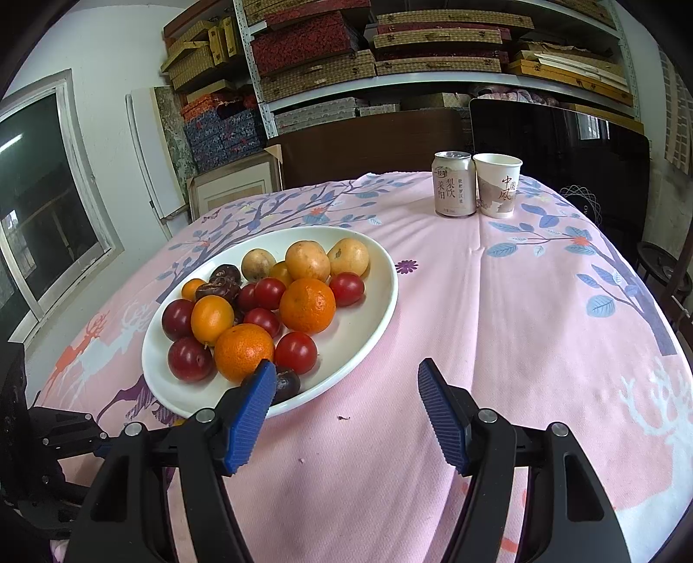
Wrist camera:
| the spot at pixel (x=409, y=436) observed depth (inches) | 5.5 |
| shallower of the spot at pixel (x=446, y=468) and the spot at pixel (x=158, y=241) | spot at pixel (x=446, y=468) |
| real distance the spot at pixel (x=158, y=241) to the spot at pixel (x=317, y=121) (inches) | 42.1 |
